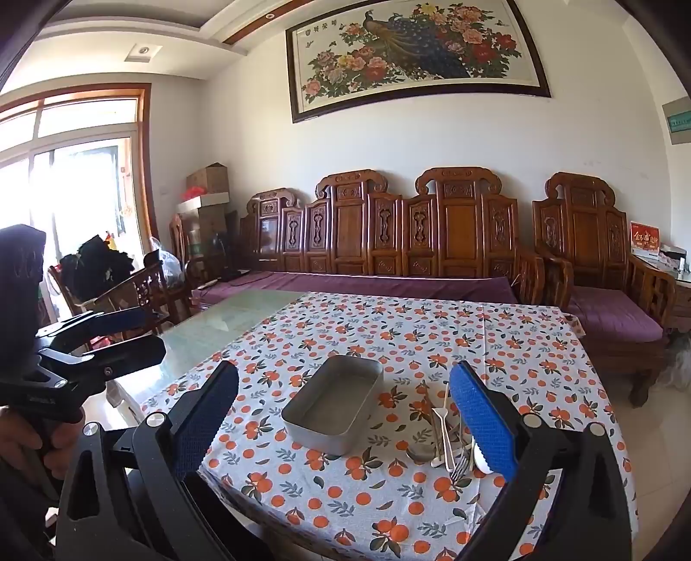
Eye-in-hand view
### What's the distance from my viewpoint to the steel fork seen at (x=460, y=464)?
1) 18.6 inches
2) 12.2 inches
2)

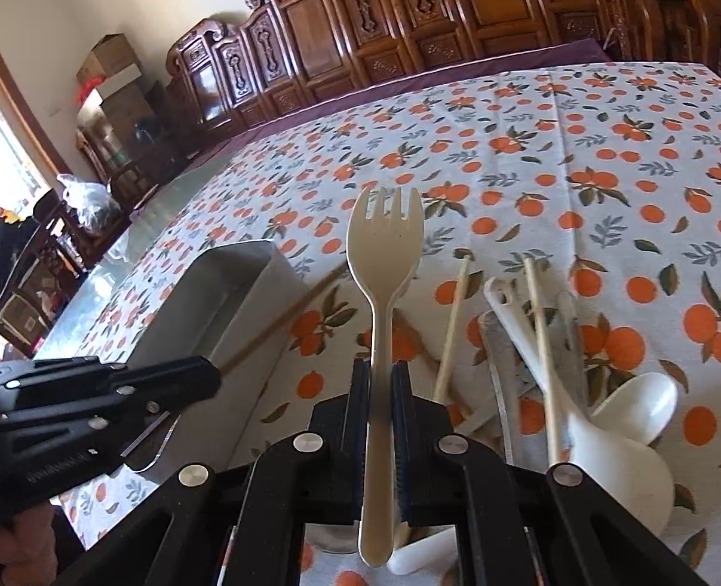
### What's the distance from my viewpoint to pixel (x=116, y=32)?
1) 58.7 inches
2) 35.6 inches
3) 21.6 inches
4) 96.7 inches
1)

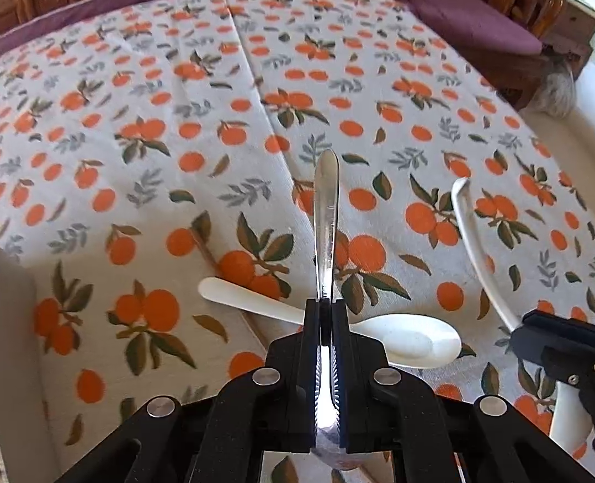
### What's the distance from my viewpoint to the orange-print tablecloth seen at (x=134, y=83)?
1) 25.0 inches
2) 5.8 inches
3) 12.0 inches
3)

